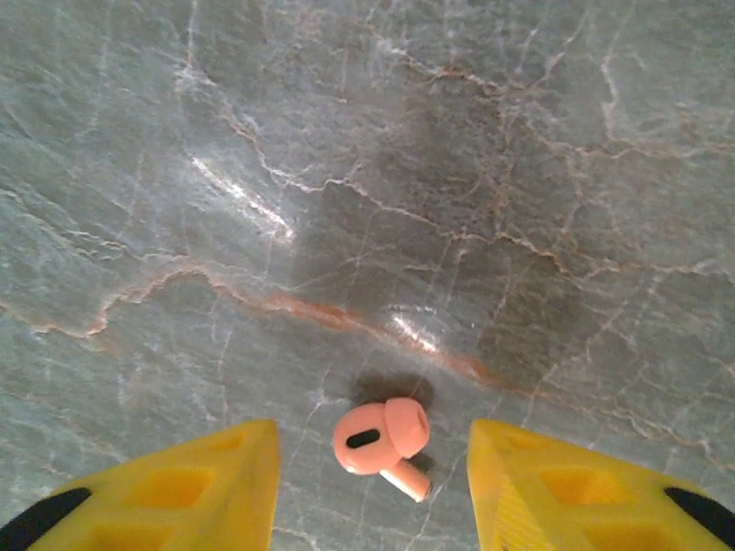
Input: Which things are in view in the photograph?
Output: An earbud, two yellow gripper fingers and a veined stone-like surface.
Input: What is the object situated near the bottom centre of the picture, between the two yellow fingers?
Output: It is a coral-coloured wireless earbud.
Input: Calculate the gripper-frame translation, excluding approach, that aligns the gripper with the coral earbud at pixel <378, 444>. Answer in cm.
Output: Just 0.1 centimetres right and 0.9 centimetres down.
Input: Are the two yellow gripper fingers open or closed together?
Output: The two yellow gripper fingers are open, with a gap between them.
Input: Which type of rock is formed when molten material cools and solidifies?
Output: Igneous rock is formed when molten material cools and solidifies.
